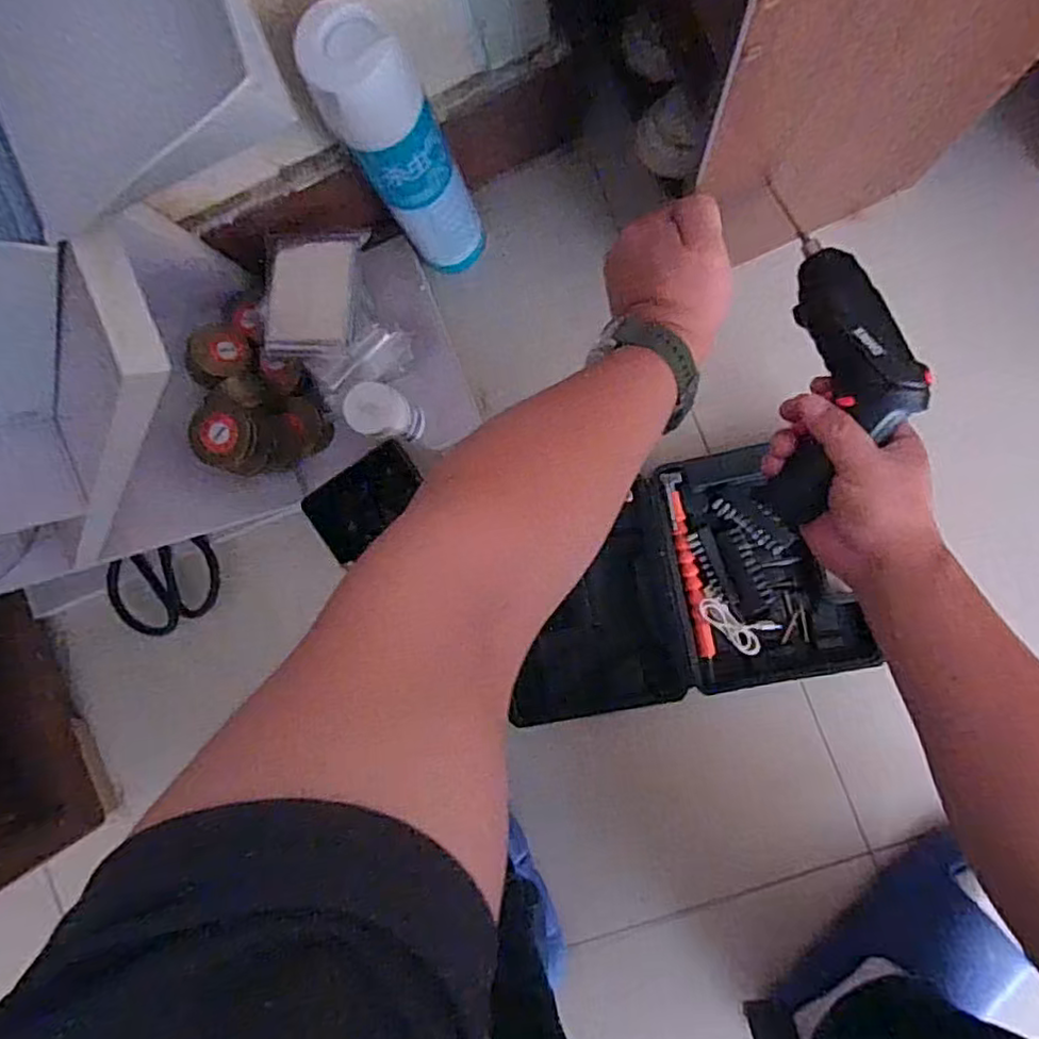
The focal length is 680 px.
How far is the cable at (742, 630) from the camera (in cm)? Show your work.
Endpoints: (704, 597), (781, 631)
Actual span ~ 7.6 cm
Span in the image = sqrt((781 - 704)**2 + (631 - 597)**2) = 84 px
Distance = focal length * actual span / span in the image = 680 * 7.6 / 84 = 61.5 cm
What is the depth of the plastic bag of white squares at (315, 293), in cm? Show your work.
Endpoints: (313, 239), (314, 355)
Actual span ~ 10.2 cm
Span in the image = sqrt((314 - 313)**2 + (355 - 239)**2) = 116 px
Distance = focal length * actual span / span in the image = 680 * 10.2 / 116 = 59.8 cm
